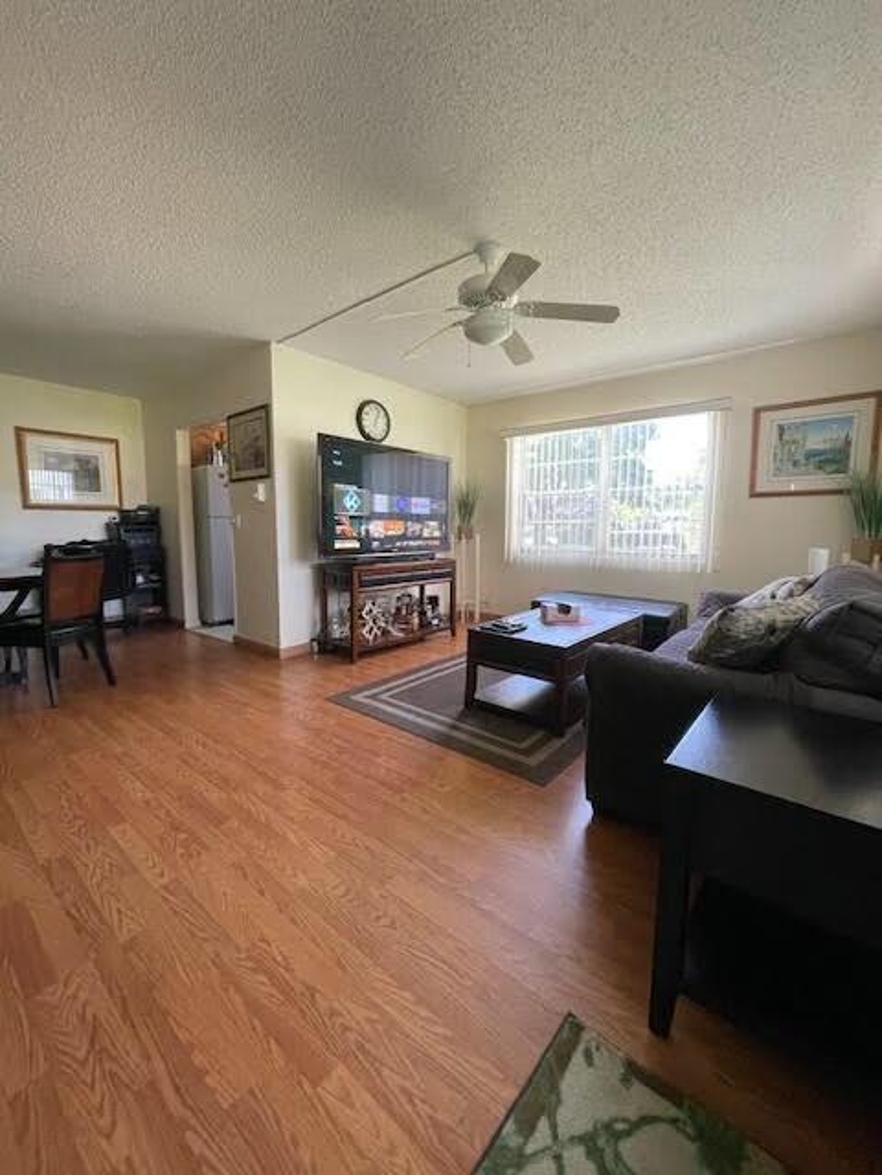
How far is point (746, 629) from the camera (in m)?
1.383
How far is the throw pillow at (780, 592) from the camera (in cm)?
223.0
